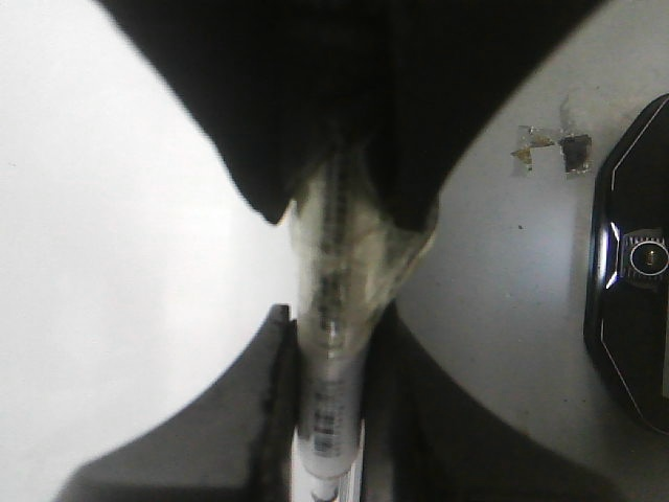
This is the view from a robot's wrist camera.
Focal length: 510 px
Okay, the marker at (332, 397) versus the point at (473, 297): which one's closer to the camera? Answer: marker at (332, 397)
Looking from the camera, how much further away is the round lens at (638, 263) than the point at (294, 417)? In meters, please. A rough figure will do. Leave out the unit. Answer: 0.69
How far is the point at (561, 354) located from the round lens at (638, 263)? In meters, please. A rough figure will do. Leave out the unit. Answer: 0.24
